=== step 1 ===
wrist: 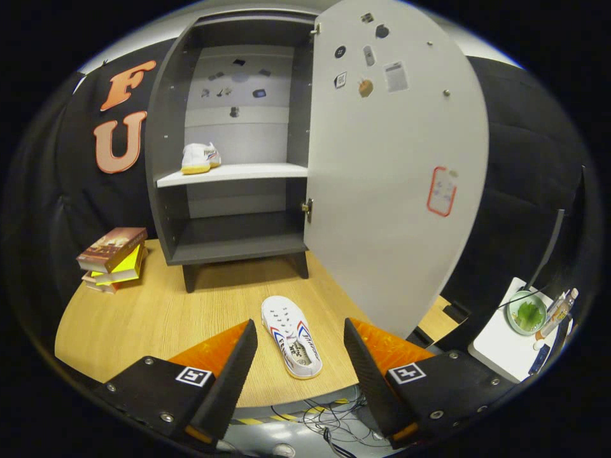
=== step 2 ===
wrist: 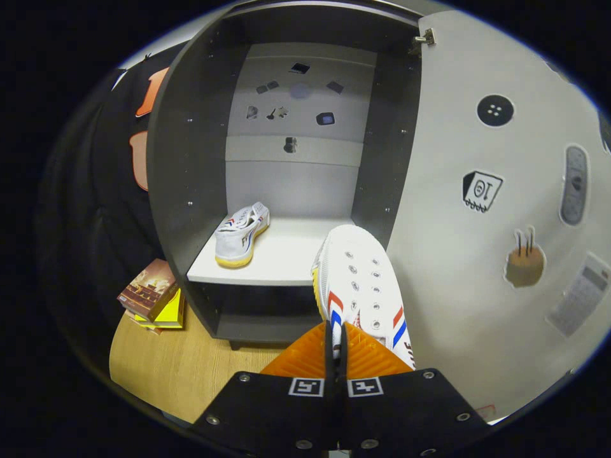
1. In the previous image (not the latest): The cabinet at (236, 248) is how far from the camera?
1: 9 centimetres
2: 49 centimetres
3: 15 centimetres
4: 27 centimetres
2
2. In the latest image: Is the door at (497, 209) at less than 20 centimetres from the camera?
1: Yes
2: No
1
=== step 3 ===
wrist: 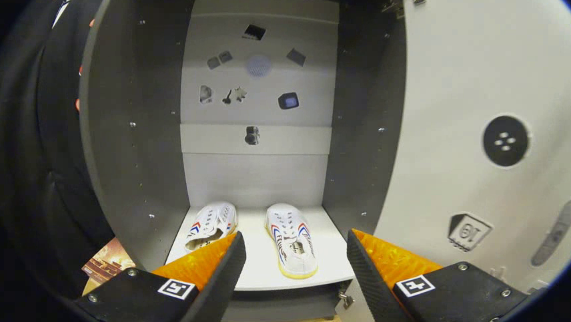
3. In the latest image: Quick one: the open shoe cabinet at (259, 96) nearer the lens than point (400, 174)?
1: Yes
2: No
2
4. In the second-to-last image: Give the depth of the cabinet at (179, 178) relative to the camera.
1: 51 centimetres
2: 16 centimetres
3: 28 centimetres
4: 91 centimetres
3
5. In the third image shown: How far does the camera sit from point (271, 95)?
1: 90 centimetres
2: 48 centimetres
2
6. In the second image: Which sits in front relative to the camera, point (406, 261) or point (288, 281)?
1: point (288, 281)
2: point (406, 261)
2
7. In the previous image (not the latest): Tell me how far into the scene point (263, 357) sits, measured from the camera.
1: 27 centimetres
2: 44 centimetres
2
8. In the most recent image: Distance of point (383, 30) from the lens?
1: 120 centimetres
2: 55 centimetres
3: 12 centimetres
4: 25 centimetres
4
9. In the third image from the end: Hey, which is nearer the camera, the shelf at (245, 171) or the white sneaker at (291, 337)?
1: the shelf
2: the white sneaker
2
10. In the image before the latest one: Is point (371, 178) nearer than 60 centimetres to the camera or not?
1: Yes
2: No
1
